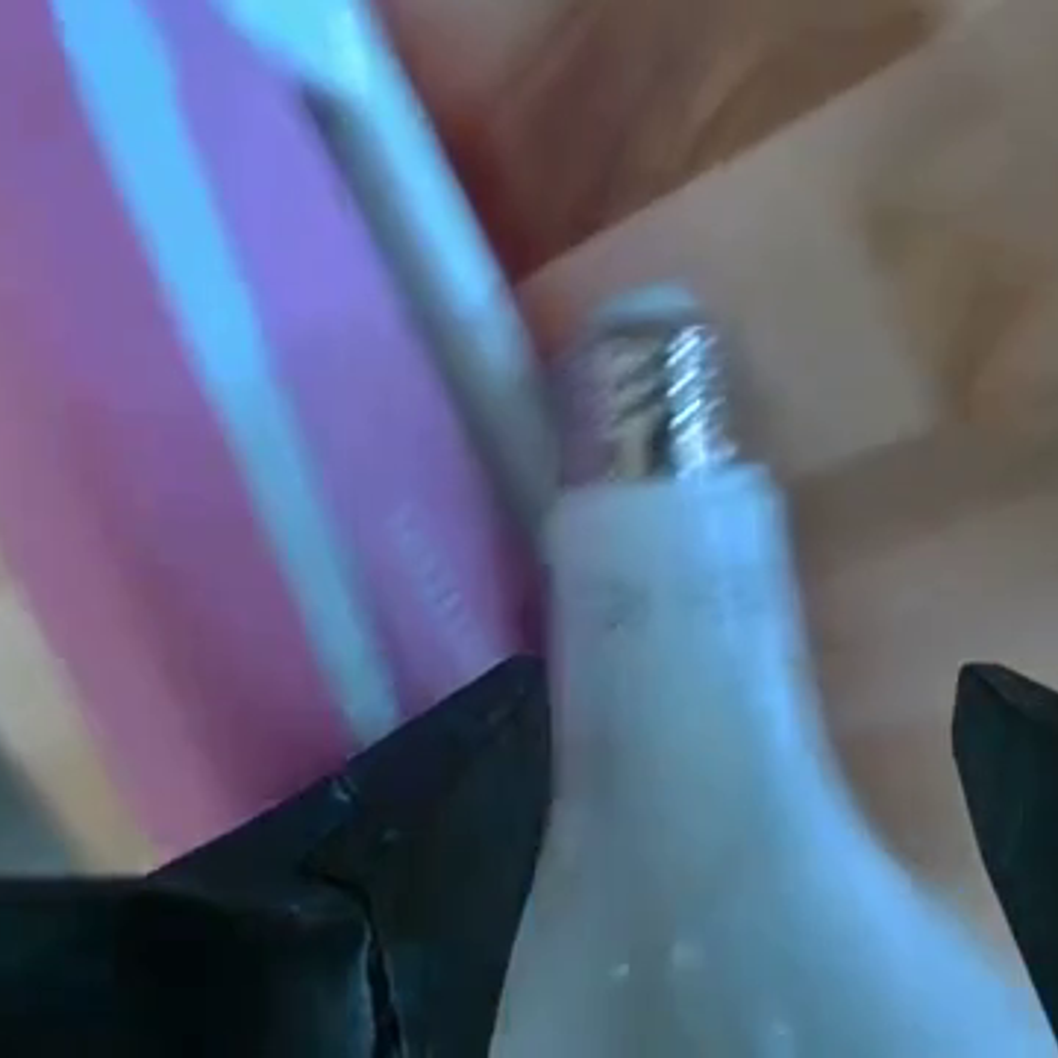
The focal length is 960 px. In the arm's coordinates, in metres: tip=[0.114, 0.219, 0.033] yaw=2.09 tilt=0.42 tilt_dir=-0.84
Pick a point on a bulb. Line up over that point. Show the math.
Bulb: at (730, 936)
Spot straight below the gripper: (724, 703)
Offset right in the image ≈ 0.006 m
Offset up in the image ≈ -0.022 m
Image right, in the arm's axes = (cos(yaw), sin(yaw)) = (cos(2.09), sin(2.09)) = (-0.496, 0.868)
Image up, in the arm's axes = (-sin(yaw), cos(yaw)) = (-0.868, -0.496)
Move = offset right · image right + offset up · image up = 0.006 · (-0.496, 0.868) + (-0.022) · (-0.868, -0.496) = (0.016, 0.016) m
Target = tip + move = (0.114, 0.219) + (0.016, 0.016) = (0.130, 0.235) m
Length of the move = √(0.016² + 0.016²) = 0.023 m
Lined up already (within 0.02 m)? 0.023 ≥ 0.02, so no
